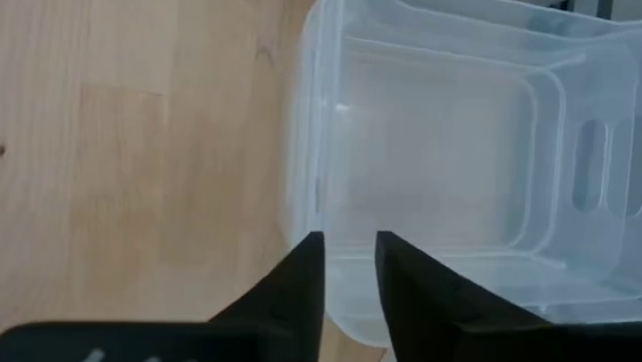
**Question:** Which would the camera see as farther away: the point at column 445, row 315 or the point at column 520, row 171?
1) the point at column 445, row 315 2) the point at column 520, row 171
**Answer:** 2

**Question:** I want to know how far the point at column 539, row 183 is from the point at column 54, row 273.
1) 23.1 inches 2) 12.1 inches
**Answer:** 2

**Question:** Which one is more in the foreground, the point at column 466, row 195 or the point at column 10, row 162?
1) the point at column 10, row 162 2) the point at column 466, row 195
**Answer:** 1

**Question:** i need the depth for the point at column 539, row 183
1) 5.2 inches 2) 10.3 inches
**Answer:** 2

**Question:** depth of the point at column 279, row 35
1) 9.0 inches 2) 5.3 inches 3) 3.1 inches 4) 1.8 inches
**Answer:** 1

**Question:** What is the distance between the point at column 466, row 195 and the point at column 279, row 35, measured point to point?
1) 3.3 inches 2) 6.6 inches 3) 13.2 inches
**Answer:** 2

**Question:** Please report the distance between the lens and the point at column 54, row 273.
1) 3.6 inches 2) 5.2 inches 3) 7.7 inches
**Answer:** 3

